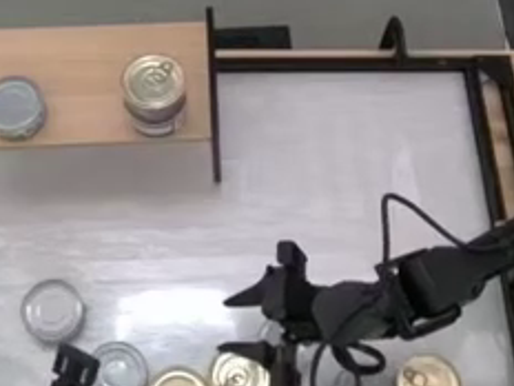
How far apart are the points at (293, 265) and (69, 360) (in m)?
0.290
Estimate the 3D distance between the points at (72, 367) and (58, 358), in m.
0.021
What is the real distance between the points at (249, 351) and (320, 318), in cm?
9.5
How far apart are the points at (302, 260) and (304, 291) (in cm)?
8.2
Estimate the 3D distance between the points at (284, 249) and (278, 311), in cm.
11.1
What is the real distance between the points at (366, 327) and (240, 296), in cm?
20.7
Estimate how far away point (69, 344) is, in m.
0.860
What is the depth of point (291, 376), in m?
0.761
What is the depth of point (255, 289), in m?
0.848
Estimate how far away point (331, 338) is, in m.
0.780
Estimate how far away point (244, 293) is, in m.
0.855
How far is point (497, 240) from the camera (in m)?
0.707
